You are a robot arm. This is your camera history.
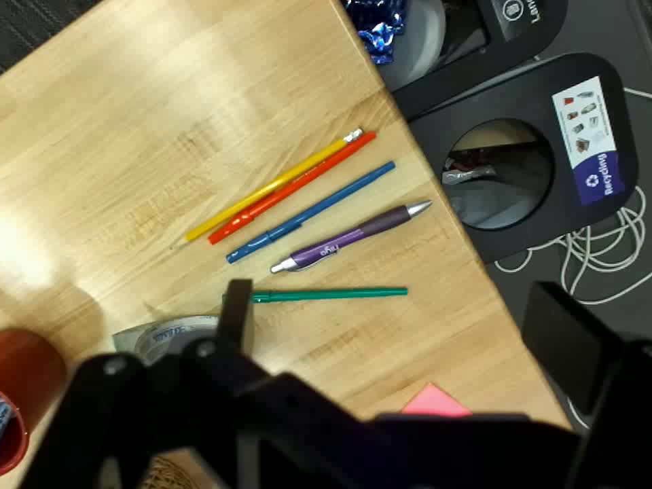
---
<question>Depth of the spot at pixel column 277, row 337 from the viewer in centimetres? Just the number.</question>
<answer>42.8</answer>
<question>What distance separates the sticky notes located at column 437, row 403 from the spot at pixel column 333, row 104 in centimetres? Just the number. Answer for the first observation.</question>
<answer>27.8</answer>
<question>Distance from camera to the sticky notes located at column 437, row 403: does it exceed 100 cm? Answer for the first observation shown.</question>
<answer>no</answer>
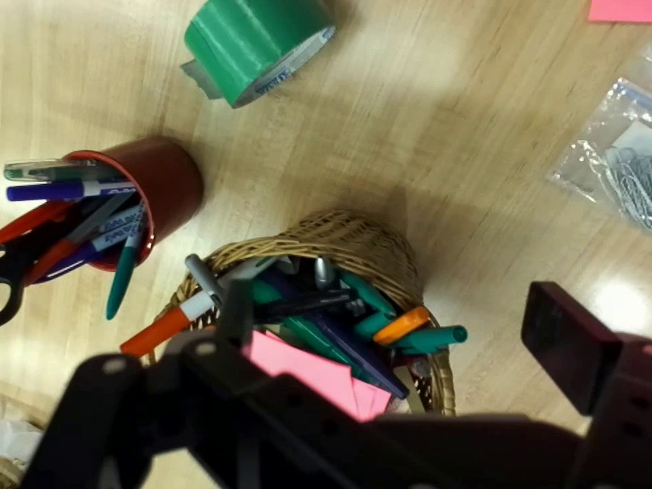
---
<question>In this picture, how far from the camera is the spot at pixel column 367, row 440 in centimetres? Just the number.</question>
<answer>7.9</answer>
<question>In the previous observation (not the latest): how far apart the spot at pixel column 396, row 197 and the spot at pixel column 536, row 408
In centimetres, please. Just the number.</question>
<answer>24.1</answer>
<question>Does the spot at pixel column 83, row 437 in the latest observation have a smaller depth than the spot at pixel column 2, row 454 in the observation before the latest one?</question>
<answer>yes</answer>
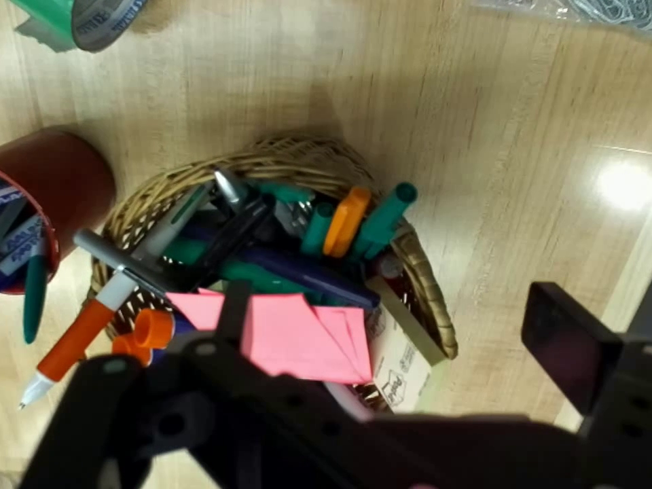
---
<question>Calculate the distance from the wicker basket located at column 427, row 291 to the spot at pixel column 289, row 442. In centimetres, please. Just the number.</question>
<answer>12.2</answer>
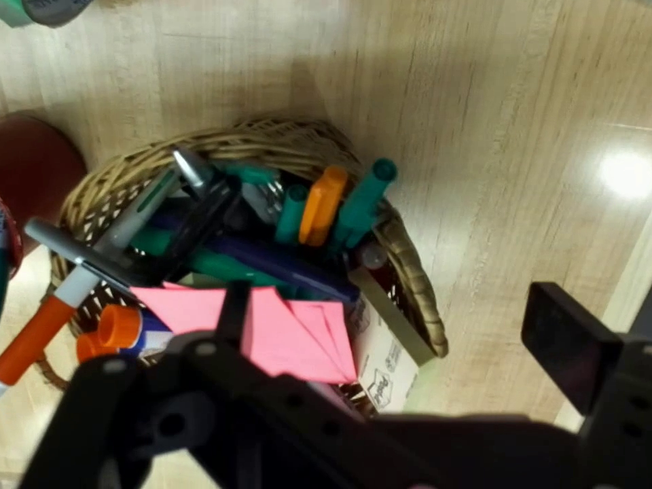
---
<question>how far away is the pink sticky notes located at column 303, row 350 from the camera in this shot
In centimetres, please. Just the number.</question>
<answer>20.9</answer>
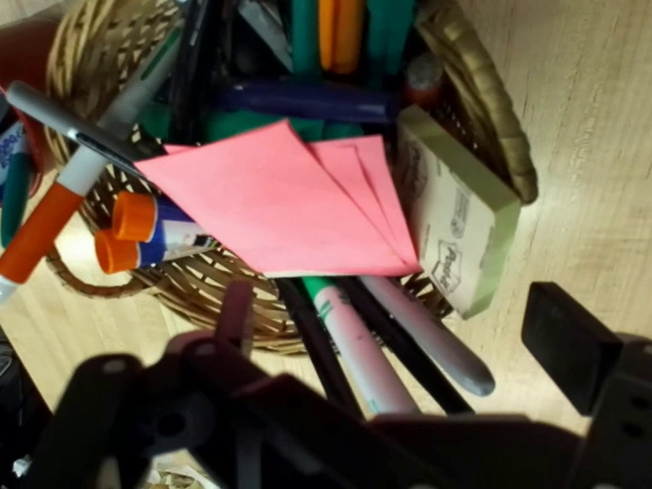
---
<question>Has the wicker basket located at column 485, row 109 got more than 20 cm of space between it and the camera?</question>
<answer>no</answer>
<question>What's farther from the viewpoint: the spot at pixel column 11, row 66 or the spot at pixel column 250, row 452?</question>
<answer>spot at pixel column 11, row 66</answer>
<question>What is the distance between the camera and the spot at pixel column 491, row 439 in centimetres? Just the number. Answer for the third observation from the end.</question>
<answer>9.1</answer>
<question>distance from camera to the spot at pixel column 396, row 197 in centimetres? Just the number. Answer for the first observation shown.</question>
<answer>39.6</answer>
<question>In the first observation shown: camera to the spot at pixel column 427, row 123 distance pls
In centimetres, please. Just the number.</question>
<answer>82.8</answer>
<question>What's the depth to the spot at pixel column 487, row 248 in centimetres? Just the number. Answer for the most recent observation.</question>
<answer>14.3</answer>
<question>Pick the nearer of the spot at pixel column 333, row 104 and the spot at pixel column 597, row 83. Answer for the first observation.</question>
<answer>spot at pixel column 333, row 104</answer>
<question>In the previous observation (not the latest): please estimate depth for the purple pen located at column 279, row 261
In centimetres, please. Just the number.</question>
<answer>19.0</answer>
